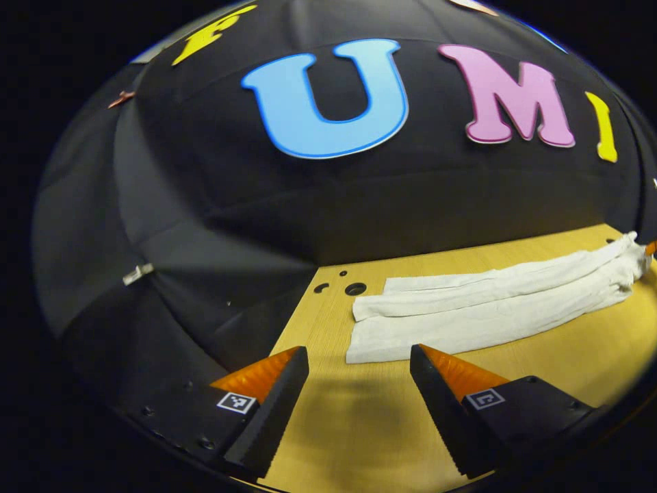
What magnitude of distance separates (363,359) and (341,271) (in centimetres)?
34.0

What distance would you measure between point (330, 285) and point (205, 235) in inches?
15.60

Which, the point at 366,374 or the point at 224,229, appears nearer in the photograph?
the point at 366,374

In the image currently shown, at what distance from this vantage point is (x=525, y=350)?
18.9cm

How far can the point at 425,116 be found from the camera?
1.091ft

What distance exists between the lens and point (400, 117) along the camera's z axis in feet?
1.130

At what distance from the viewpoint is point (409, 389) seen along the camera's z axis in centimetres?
22.7

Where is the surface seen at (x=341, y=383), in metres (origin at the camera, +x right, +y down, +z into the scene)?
(0.012, 0.237, 0.274)

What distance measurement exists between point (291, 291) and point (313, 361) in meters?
0.375

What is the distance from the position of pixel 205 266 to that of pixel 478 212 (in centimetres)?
75.6

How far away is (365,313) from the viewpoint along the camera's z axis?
41.5 cm

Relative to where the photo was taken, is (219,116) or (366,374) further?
(219,116)

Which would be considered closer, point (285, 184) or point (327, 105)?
point (327, 105)

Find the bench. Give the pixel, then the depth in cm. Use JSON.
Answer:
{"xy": [354, 288], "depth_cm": 52.1}

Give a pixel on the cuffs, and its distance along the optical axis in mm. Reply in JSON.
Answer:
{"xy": [374, 339], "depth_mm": 344}

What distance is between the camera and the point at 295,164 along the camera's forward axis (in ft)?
1.491

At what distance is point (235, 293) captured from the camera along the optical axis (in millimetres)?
635

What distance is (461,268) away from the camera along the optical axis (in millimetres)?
459

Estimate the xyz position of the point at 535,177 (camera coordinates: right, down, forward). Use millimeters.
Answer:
(491, -199, 325)
